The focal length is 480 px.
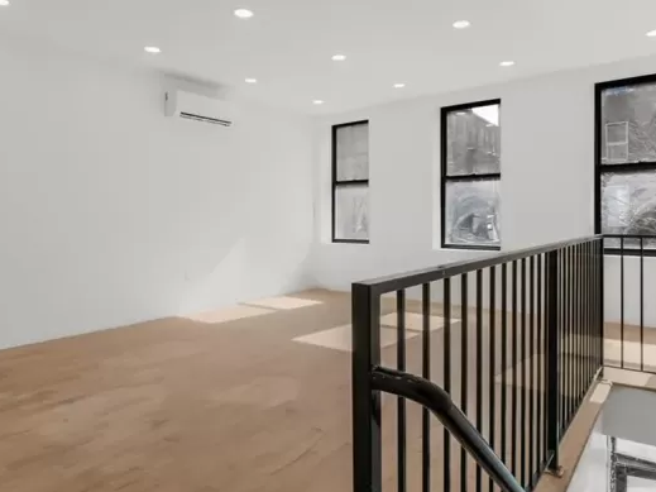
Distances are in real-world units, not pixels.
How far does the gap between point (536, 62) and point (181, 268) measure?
4.46 m

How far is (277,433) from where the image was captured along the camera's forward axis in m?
2.50

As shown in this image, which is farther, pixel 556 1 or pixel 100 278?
pixel 100 278

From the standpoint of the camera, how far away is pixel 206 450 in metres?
2.30

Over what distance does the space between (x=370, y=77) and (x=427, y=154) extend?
4.69ft

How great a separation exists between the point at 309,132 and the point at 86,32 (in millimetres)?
3930

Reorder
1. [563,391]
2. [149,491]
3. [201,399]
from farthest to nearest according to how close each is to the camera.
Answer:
[201,399]
[563,391]
[149,491]

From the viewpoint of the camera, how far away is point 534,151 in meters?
5.47

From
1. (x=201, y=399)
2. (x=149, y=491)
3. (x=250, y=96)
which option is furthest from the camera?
(x=250, y=96)

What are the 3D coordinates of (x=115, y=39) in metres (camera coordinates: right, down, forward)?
(-1.85, -1.79, 4.11)

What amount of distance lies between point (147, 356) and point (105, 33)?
2.70 m

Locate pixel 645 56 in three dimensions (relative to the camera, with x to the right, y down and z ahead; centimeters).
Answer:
(311, -186, 473)

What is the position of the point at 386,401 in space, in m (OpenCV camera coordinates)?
(0.35, 0.93, 2.90)

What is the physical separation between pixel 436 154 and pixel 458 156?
274mm

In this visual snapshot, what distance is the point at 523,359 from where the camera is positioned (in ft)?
6.41

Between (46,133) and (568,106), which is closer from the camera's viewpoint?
(46,133)

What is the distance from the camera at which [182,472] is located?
211 cm

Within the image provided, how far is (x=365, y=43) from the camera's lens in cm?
428

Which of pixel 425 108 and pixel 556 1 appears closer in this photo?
pixel 556 1

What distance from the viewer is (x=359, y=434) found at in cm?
100

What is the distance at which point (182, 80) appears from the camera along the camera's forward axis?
541 centimetres

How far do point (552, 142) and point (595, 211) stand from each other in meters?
0.88

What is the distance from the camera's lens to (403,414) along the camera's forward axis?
3.51ft
